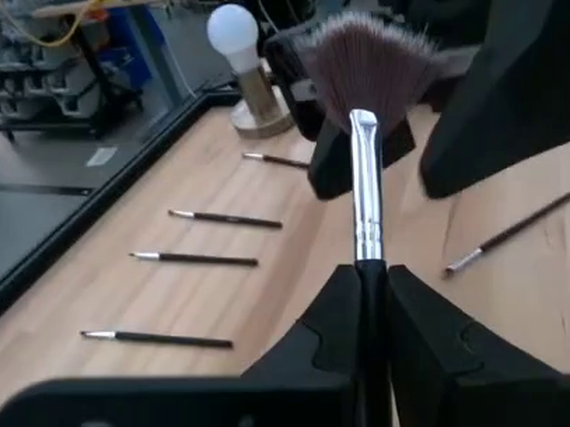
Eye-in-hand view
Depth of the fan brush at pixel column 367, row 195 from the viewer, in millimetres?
Approx. 105 mm.
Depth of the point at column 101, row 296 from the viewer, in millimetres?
Approx. 433 mm.
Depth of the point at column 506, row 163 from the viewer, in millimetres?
Approx. 126 mm.
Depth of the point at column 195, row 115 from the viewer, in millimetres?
Approx. 689 mm.
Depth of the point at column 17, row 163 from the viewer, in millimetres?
Approx. 3086 mm.
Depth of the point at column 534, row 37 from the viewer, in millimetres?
Approx. 122 mm.
